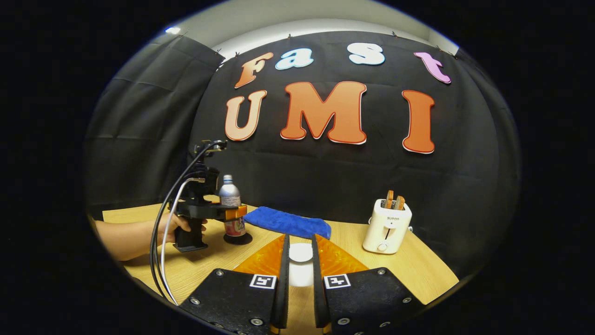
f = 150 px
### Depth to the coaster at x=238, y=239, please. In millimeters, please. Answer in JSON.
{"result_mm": 411}

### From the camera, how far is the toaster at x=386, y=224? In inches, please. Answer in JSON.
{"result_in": 13.5}

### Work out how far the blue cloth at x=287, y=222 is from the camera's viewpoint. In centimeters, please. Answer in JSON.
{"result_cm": 56.1}

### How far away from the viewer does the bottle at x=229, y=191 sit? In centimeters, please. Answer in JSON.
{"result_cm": 33.3}

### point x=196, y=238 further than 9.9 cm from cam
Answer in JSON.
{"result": true}

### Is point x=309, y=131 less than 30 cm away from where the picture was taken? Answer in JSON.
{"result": false}

